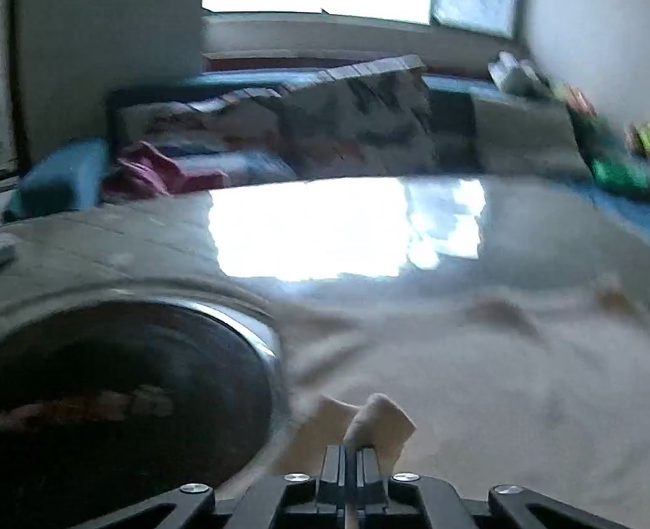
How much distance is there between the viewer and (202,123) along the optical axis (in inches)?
61.97

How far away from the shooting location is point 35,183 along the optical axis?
1011 millimetres

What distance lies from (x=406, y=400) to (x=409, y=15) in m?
2.795

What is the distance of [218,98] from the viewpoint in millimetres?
1657

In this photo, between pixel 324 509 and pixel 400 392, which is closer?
pixel 324 509

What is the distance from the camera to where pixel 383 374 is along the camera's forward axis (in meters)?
0.239

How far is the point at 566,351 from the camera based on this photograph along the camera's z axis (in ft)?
0.853

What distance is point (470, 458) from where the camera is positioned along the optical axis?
7.37 inches

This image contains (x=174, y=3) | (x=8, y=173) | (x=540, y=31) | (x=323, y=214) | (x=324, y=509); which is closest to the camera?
(x=324, y=509)

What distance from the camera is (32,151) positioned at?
1.573m

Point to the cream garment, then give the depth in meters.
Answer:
[379,423], 0.154 meters

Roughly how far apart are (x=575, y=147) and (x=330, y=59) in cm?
123.7

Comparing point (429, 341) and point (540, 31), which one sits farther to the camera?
point (540, 31)

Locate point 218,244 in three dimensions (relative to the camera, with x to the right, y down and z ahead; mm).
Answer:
(-88, -18, 384)

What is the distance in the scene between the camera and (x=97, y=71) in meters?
1.554

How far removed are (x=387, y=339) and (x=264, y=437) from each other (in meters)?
0.097

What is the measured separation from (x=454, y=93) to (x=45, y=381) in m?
2.013

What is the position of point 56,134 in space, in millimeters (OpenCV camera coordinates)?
(-1042, -548, 1582)
